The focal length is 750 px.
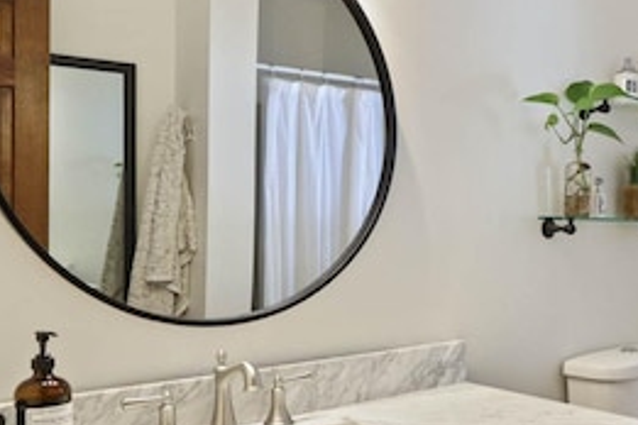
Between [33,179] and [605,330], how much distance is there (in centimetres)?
161

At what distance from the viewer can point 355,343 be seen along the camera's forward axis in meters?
1.73

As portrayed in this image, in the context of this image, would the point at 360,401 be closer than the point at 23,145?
No

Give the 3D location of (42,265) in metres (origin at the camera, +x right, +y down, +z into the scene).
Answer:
(-0.45, 0.09, 1.43)

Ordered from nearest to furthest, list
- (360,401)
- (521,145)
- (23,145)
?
1. (23,145)
2. (360,401)
3. (521,145)

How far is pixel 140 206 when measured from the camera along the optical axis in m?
1.51

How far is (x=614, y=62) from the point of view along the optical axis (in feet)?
7.39

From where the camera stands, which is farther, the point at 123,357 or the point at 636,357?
the point at 636,357

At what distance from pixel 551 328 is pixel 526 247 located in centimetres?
25

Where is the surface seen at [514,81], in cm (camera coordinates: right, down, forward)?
(54, -36, 201)

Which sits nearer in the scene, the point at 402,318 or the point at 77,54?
the point at 77,54

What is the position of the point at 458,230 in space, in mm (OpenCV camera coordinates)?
(362, 47, 1900)

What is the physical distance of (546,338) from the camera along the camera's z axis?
2.05m

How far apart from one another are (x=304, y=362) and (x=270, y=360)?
7cm

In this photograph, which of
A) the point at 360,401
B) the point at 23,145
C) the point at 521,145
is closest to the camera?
the point at 23,145

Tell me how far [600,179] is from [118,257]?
1409 millimetres

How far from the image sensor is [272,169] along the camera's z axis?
166 cm

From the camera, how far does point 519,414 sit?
1.49 meters

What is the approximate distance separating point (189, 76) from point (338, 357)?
0.66m

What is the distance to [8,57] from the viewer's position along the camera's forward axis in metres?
1.42

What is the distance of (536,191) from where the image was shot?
2.05 m

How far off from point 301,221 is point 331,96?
0.29m

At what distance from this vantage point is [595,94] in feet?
6.37
